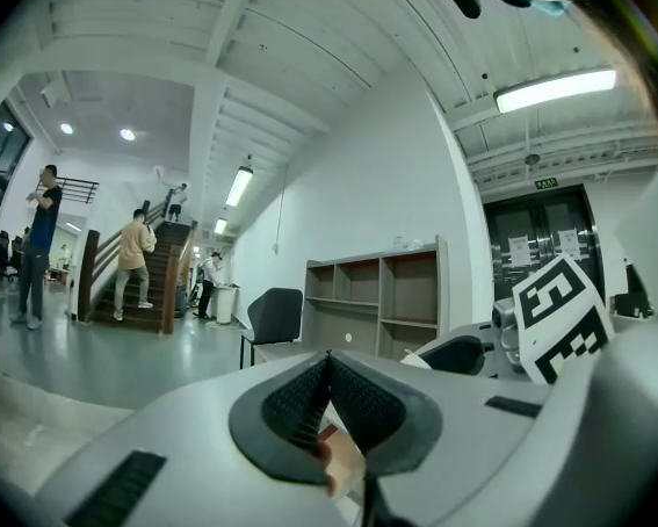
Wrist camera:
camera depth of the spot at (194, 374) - 4 ft
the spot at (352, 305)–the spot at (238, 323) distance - 10 ft
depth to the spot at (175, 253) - 7 ft
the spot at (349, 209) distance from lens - 4 ft
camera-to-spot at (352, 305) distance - 3 ft
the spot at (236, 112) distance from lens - 5 ft
